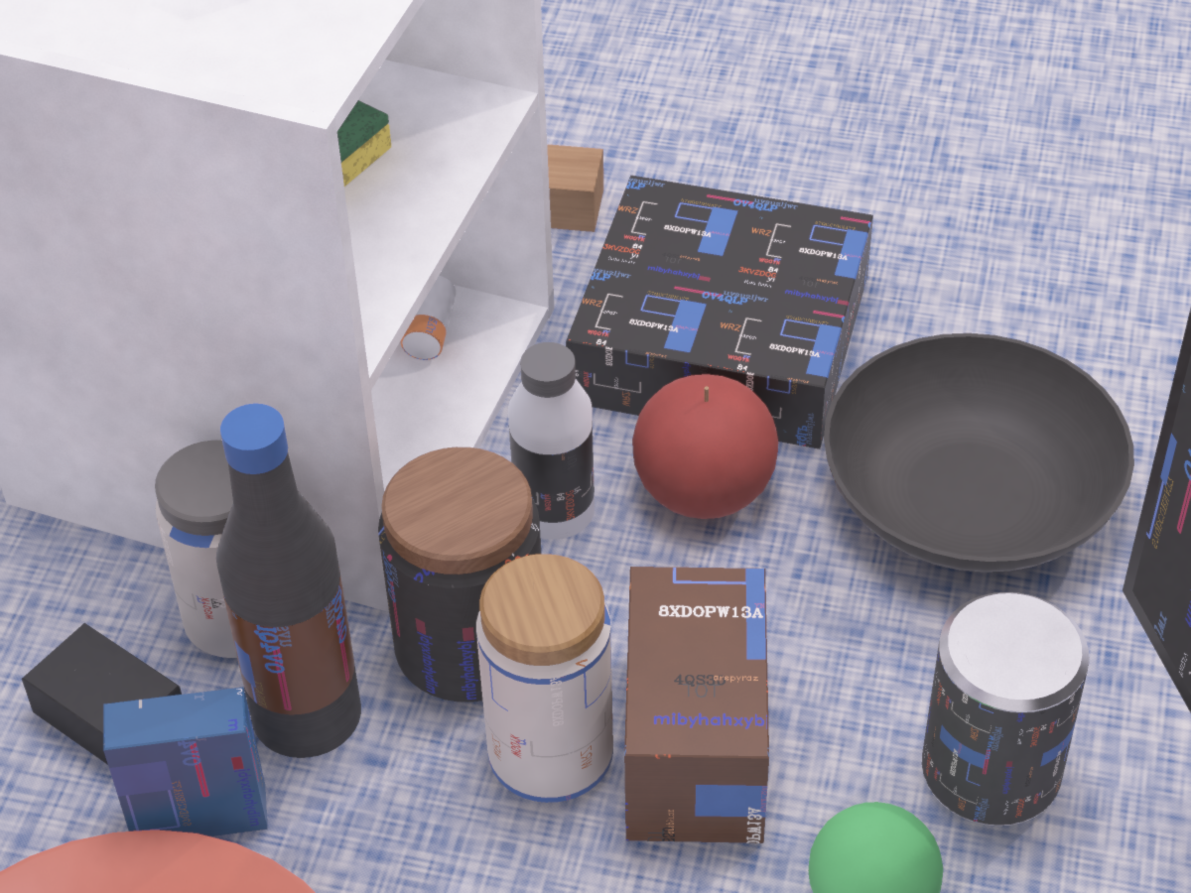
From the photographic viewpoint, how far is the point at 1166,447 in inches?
40.70

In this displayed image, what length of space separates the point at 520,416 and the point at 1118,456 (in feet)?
1.14

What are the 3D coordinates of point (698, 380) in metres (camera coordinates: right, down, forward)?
(0.059, -0.038, 1.324)

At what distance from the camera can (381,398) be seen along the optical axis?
55.45 inches

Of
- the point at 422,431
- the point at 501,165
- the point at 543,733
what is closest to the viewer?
the point at 543,733

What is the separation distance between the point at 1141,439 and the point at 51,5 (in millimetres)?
683

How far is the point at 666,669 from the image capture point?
3.876 feet

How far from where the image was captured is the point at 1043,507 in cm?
134.7

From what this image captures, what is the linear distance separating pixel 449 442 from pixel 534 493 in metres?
0.09

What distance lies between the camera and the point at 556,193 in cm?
149.7

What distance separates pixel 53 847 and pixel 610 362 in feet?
1.41

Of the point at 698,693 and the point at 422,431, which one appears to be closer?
the point at 698,693

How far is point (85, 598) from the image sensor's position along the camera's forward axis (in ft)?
4.33

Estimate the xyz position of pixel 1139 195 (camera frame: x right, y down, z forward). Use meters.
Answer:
(0.360, -0.166, 1.532)

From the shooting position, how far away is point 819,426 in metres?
1.37

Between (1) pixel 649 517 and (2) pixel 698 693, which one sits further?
(1) pixel 649 517

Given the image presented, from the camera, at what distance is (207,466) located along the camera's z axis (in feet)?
4.01
